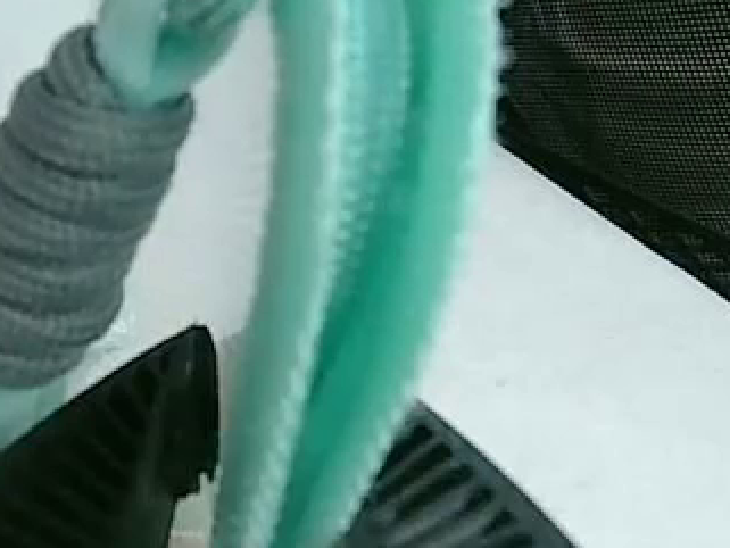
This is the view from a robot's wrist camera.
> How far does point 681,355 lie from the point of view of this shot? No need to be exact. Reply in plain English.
Roughly 360 mm from the viewpoint.
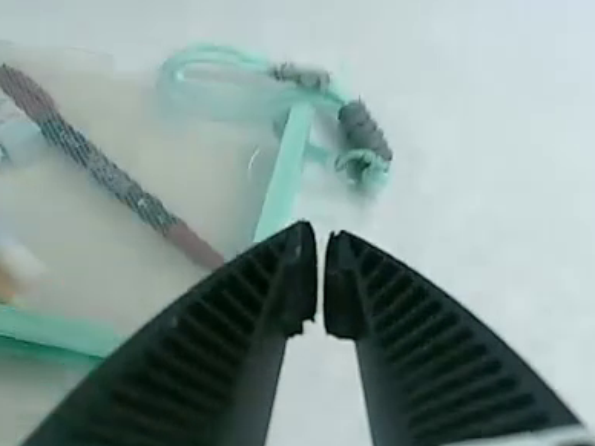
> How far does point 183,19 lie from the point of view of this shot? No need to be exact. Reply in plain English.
Roughly 406 mm from the viewpoint.
